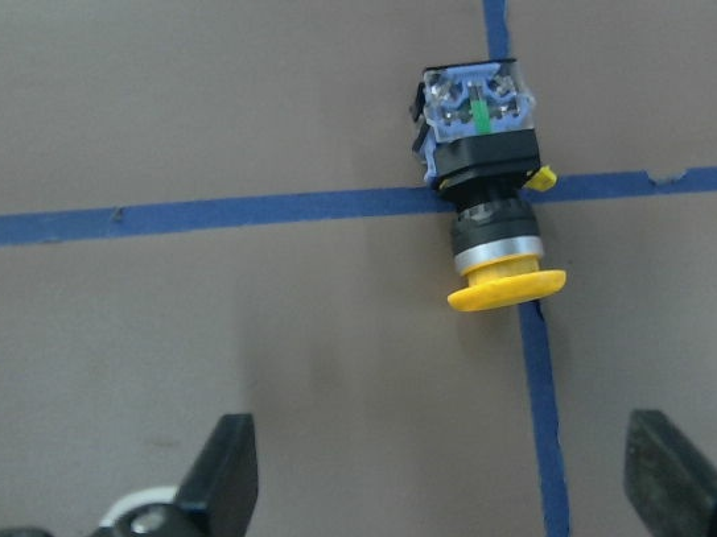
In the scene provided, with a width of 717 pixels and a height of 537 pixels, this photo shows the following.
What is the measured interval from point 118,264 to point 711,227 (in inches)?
8.55

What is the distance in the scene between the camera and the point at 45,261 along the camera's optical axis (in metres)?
0.20

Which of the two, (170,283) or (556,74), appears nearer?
(170,283)

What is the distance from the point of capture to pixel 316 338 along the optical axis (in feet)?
0.69

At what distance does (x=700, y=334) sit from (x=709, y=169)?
65mm

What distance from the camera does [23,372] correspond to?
7.82 inches

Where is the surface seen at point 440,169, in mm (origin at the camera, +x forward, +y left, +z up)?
(199, -26, 32)

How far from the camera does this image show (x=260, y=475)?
0.20 metres

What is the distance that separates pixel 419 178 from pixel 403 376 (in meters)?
0.07

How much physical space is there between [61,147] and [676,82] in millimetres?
228

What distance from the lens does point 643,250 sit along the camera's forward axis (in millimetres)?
228

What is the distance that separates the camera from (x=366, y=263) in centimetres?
21.6

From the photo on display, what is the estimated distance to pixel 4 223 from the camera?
20.5cm

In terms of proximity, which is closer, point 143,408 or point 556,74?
point 143,408

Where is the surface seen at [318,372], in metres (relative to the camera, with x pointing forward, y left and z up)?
(0.208, 0.013, -0.035)

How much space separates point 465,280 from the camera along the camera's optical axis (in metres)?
0.22

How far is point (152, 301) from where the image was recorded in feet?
0.68

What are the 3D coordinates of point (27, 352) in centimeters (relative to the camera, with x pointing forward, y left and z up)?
(20.0, 10.4, -2.7)

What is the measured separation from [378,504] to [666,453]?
109mm

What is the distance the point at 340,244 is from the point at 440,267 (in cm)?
3.6

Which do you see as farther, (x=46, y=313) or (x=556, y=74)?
(x=556, y=74)
